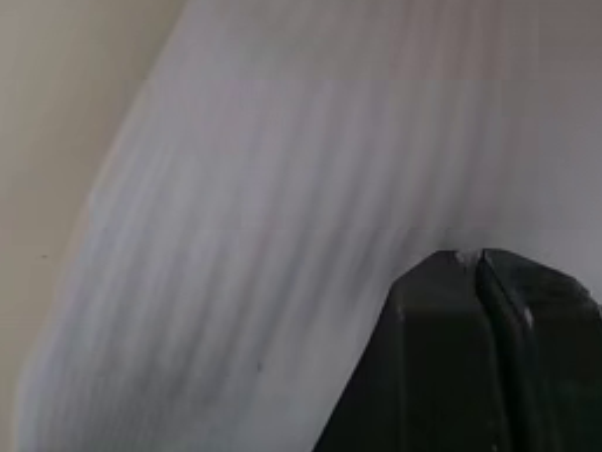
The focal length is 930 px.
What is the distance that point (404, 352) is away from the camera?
0.070 metres

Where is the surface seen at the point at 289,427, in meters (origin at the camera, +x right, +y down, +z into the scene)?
(-0.001, 0.019, 0.089)

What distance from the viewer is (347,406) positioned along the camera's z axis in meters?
0.072

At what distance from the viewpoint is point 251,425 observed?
3.53 inches

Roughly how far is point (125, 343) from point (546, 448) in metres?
0.044

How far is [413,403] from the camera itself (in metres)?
0.066

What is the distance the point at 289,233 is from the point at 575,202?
31mm

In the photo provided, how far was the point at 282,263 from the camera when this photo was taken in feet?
0.304

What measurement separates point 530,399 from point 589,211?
3.7 cm

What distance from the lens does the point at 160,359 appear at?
9.0 centimetres

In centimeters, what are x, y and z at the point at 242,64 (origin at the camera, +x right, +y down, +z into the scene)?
(-0.6, -1.7, 10.0)

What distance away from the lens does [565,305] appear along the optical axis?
74 mm

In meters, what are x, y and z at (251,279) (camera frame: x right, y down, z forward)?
(-0.005, 0.005, 0.092)

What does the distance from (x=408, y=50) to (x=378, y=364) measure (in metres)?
0.040

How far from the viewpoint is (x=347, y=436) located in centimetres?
6.9

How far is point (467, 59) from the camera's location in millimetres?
99
